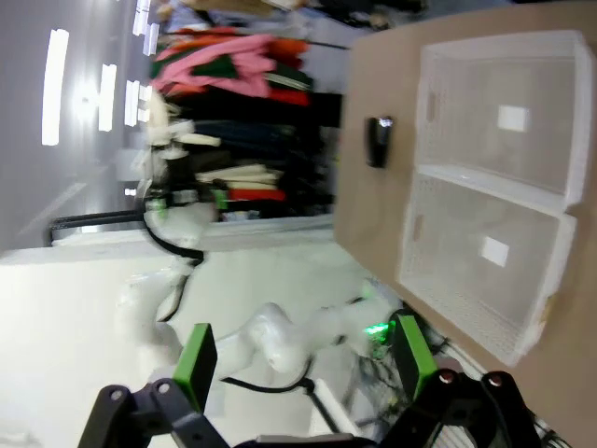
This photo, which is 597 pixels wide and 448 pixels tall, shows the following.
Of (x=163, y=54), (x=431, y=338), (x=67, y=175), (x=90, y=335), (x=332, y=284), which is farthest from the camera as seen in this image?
(x=67, y=175)

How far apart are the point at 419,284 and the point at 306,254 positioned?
4.744 ft

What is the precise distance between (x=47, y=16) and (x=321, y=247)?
264.1 cm

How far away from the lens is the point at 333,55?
9.061 feet

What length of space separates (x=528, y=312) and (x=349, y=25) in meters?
2.218

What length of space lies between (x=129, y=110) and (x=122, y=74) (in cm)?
50.9

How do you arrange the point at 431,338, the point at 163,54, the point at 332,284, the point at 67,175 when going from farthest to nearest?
1. the point at 67,175
2. the point at 332,284
3. the point at 163,54
4. the point at 431,338

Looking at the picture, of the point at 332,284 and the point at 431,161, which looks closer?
the point at 431,161

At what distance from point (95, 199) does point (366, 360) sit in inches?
130.76

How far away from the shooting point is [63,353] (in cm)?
136.1

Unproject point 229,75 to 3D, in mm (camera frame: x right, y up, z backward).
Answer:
(-359, 785, -1574)

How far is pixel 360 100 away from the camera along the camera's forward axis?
2.707 feet

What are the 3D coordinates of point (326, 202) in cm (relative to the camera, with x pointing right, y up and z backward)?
(20.5, 20.4, -251.5)

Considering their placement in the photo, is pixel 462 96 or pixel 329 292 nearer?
pixel 462 96

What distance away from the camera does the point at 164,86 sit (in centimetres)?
154.2

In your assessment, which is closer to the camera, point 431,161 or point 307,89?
point 431,161

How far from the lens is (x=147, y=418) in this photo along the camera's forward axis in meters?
0.084

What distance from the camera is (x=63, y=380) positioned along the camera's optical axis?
1372 mm

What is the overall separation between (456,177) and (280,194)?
1673 millimetres

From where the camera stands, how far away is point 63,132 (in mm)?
2336

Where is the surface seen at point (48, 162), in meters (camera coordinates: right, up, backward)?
(-1.965, 0.520, -2.086)

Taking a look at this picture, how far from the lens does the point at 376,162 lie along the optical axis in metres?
0.741

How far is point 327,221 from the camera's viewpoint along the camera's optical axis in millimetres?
2442
